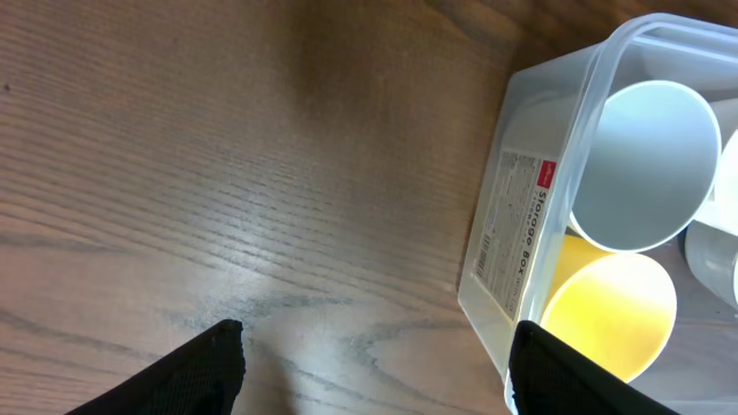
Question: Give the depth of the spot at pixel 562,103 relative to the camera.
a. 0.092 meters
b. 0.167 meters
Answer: b

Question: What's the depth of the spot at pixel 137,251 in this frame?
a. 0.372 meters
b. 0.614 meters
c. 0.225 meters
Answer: c

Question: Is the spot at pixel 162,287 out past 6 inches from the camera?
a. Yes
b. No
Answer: a

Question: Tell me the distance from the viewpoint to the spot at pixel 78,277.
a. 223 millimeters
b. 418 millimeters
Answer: a

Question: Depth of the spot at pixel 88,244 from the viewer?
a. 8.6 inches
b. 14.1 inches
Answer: a

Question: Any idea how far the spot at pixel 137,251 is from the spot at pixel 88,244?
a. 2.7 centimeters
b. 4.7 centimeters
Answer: a

